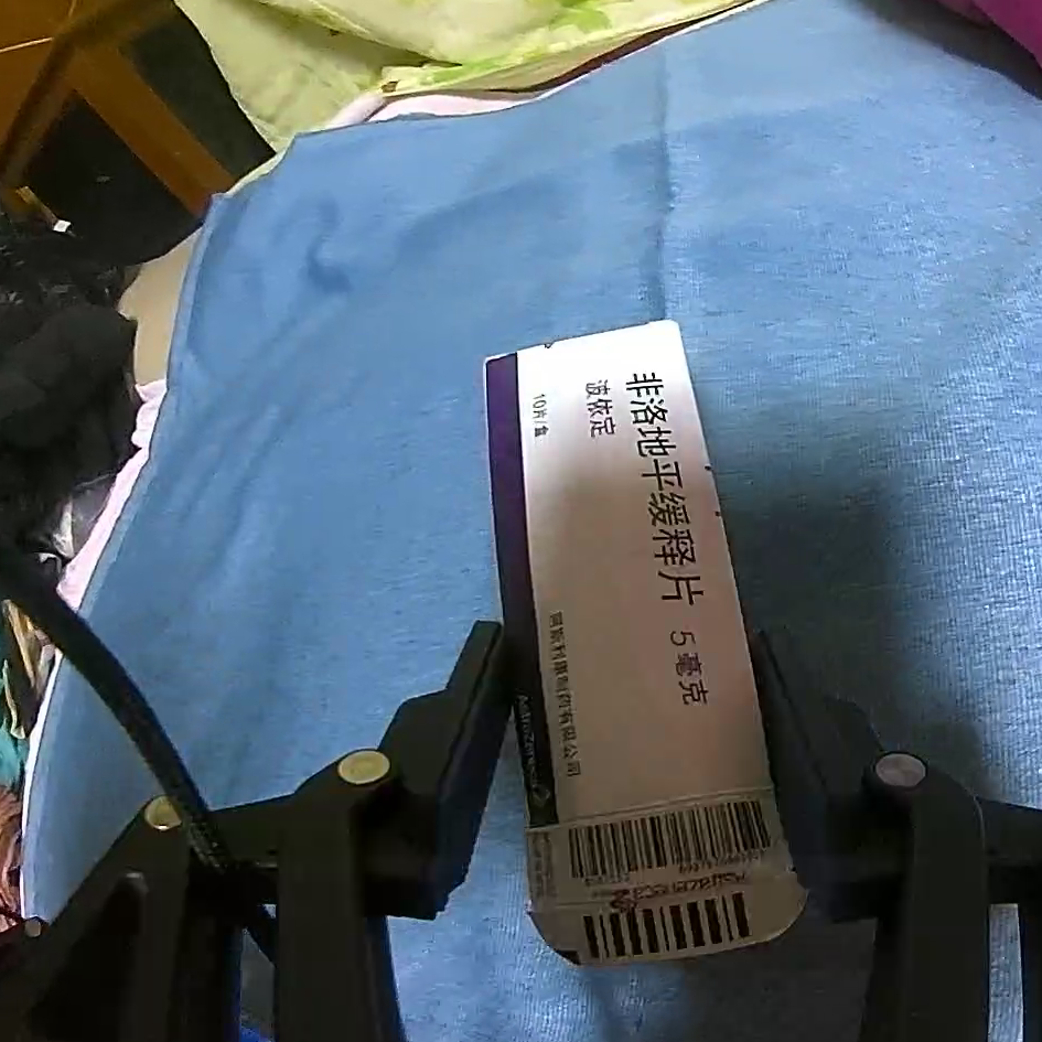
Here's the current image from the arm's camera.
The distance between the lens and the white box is 11 centimeters.
